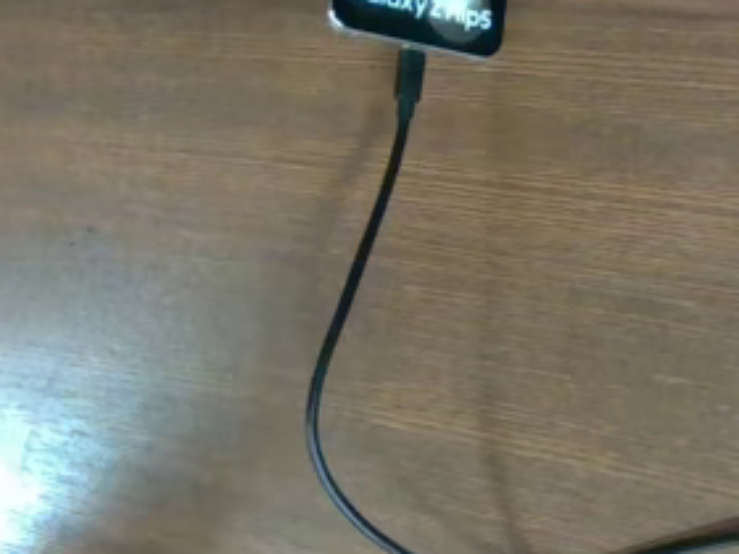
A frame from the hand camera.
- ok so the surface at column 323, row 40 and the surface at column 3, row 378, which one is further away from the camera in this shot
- the surface at column 3, row 378
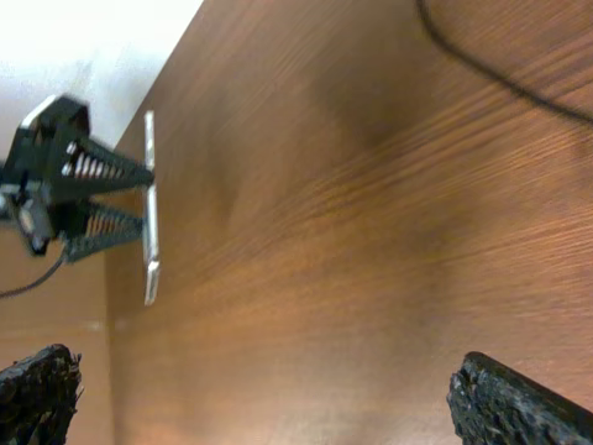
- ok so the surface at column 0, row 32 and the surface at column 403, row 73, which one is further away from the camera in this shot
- the surface at column 0, row 32
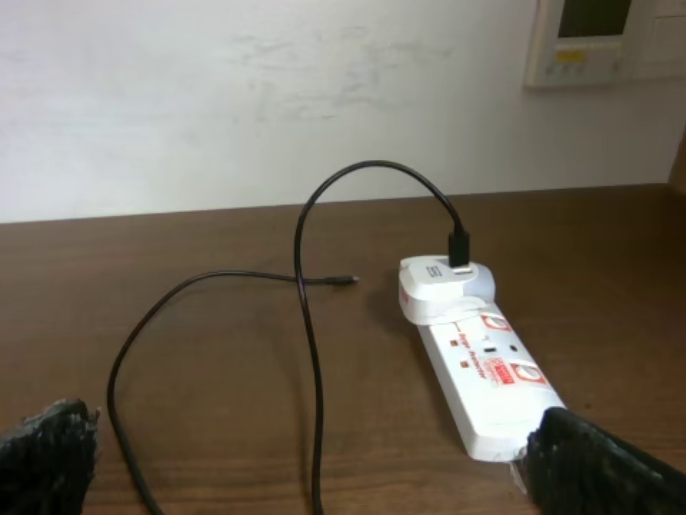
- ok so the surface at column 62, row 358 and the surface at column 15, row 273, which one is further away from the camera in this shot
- the surface at column 15, row 273
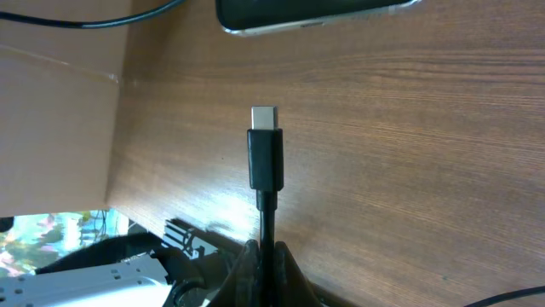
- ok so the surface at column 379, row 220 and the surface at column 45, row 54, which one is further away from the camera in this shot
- the surface at column 45, row 54
